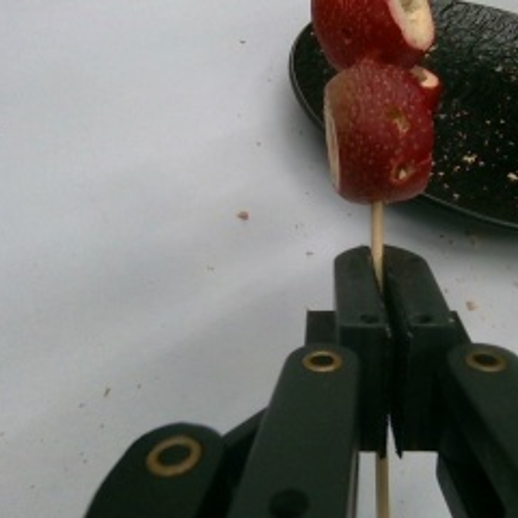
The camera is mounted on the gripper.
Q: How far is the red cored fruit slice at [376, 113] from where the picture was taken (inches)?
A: 3.4 inches
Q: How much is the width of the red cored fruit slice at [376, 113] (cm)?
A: 2.0 centimetres
